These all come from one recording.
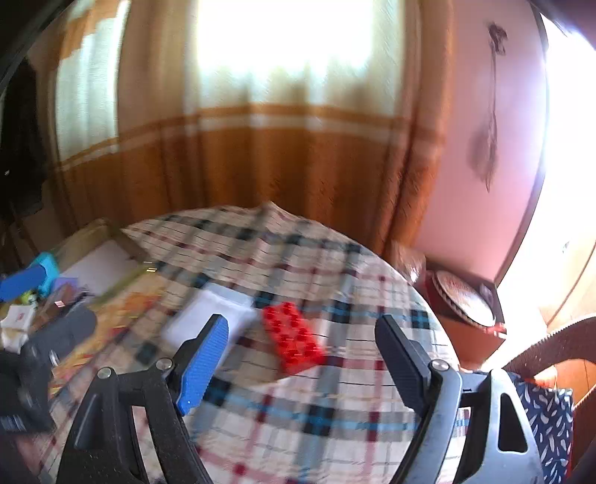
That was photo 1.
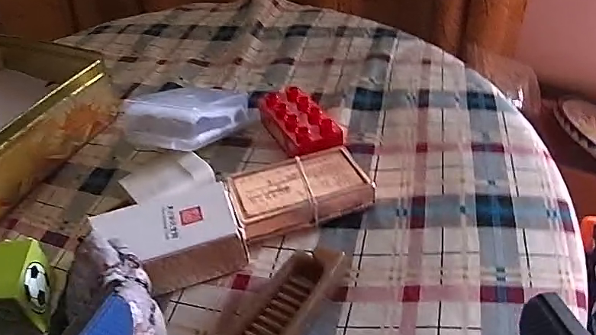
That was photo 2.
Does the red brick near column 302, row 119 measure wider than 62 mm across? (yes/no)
no

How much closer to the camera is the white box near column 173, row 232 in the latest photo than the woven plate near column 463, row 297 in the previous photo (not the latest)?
330 mm

